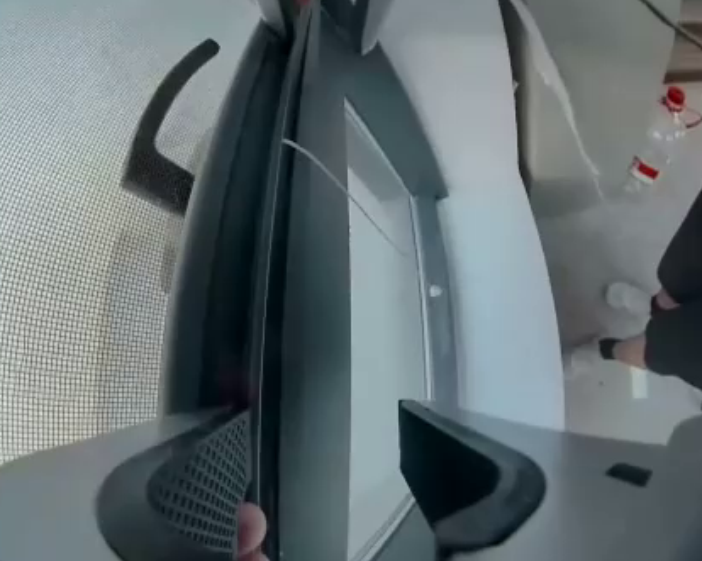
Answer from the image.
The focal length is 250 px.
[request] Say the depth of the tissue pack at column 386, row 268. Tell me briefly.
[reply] No tissue pack in view, so I can't say.
[request] Estimate the distance between the camera and the spot at column 523, row 170. Use a full sentence.
[reply] The camera is separated from the spot at column 523, row 170 by 72.5 centimeters.
[request] Find the depth of the spot at column 138, row 158. Use a full sentence.
[reply] The estimated depth of the spot at column 138, row 158 from the camera is 10.3 centimeters.
[request] So how far away from us is the bar at column 306, row 282 in this picture? Use a full sentence.
[reply] Relative to the camera, the bar at column 306, row 282 sits at a depth of 11.8 centimeters.
